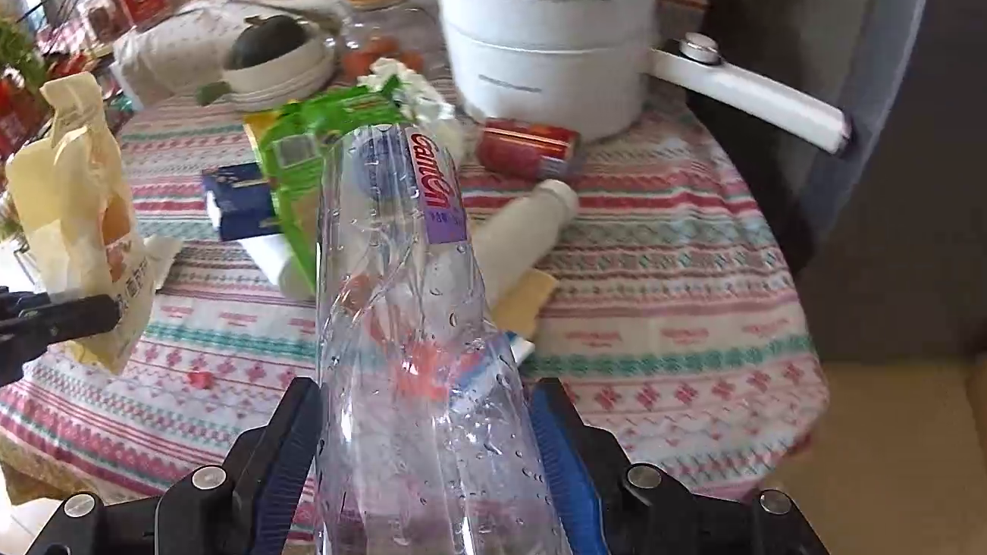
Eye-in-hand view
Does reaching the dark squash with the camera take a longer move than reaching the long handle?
yes
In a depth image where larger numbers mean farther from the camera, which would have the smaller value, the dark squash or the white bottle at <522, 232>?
the white bottle
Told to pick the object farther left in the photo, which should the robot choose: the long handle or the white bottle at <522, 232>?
the white bottle
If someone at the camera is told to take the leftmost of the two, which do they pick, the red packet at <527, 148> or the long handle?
the red packet
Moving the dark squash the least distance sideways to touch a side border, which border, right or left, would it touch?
left
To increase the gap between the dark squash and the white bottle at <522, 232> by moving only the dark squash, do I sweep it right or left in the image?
left
